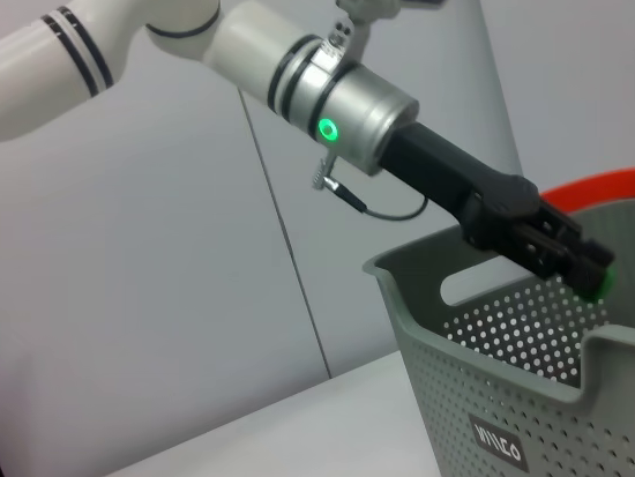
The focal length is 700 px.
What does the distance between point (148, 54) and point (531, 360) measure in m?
0.539

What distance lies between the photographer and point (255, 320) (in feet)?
2.932

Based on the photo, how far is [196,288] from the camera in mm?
865

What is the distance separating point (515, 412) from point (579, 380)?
0.283m

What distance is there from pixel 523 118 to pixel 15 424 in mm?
717

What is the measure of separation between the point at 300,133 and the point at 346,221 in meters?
0.130

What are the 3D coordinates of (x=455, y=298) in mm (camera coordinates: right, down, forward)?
(194, 85, 980)

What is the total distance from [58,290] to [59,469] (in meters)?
0.208

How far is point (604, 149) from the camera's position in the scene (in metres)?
0.794

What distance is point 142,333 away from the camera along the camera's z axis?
848 mm

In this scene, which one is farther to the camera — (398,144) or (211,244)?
(211,244)

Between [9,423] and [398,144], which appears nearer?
[398,144]

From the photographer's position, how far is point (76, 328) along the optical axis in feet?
2.703

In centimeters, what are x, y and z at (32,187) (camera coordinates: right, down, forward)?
(-31.8, -5.7, 79.6)

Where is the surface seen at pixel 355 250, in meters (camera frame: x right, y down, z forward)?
(0.050, 0.015, 0.926)

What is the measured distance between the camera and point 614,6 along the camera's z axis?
27.95 inches

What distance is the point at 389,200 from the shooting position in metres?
0.933

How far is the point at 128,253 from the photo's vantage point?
835mm

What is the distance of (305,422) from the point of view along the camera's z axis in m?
0.792

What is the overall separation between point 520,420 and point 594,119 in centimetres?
52.6

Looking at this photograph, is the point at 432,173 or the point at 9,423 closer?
the point at 432,173
